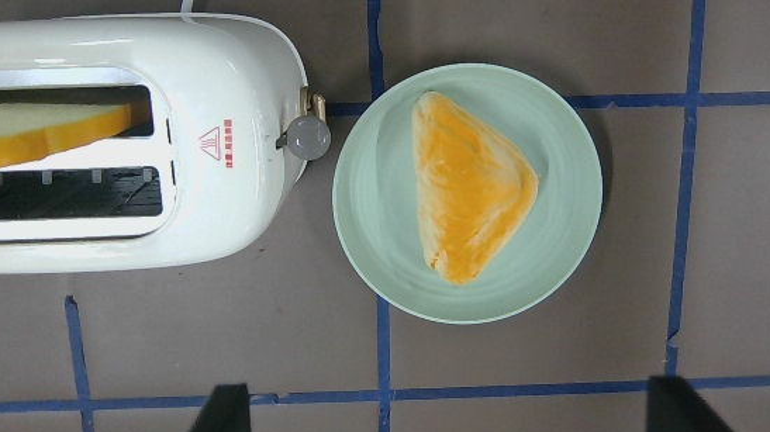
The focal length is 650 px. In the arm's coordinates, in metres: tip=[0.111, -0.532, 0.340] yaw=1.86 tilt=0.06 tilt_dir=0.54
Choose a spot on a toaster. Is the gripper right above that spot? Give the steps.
Toaster: at (182, 189)
Going straight down, the gripper lands at: (405, 167)
Gap right in the image ≈ -0.120 m
Gap up in the image ≈ 0.018 m (as if seen from straight overhead; perspective puts the point's pixel below the landing spot)
Image right, in the arm's axes = (cos(yaw), sin(yaw)) = (cos(1.86), sin(1.86)) = (-0.285, 0.958)
Image up, in the arm's axes = (-sin(yaw), cos(yaw)) = (-0.958, -0.285)
Move = gap right × image right + gap up × image up = -0.120 × (-0.285, 0.958) + 0.018 × (-0.958, -0.285) = (0.017, -0.120) m
Goal = tip + move = (0.111, -0.532) + (0.017, -0.120) = (0.128, -0.652) m
Distance to move = √(0.017² + (-0.120)²) = 0.121 m
Lined up (within 0.02 m)? 0.121 ≥ 0.02, so no
